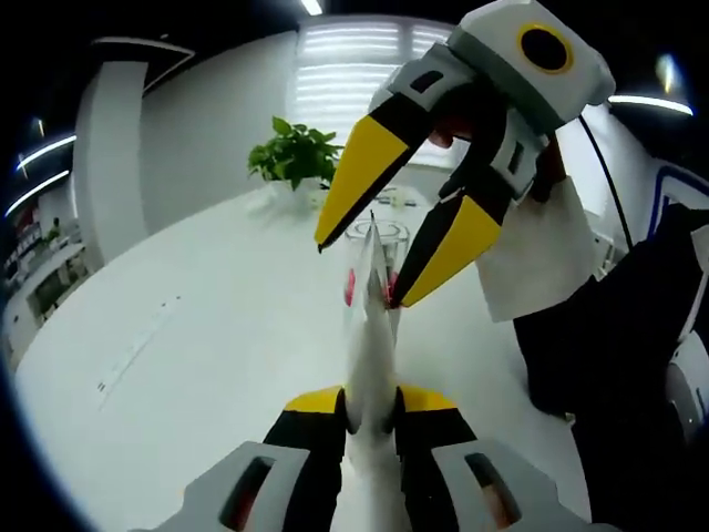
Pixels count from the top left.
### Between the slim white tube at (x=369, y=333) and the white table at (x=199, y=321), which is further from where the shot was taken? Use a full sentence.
Seen from the camera, of the white table at (x=199, y=321) and the slim white tube at (x=369, y=333) the further one is the white table.

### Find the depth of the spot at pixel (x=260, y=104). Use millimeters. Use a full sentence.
The image puts the spot at pixel (x=260, y=104) at a depth of 1697 mm.

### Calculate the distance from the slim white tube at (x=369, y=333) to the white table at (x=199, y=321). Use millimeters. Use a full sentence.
In the real scene, the slim white tube at (x=369, y=333) and the white table at (x=199, y=321) are separated by 328 mm, point to point.

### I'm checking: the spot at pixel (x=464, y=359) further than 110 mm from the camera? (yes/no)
yes

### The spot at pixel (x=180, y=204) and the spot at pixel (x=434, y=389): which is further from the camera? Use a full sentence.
For the spot at pixel (x=180, y=204) versus the spot at pixel (x=434, y=389), the deeper object is the spot at pixel (x=180, y=204).

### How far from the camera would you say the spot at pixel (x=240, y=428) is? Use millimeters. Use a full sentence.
The distance from the camera to the spot at pixel (x=240, y=428) is 165 mm.

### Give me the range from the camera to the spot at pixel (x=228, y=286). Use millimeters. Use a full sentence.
The camera sees the spot at pixel (x=228, y=286) at a depth of 374 mm.

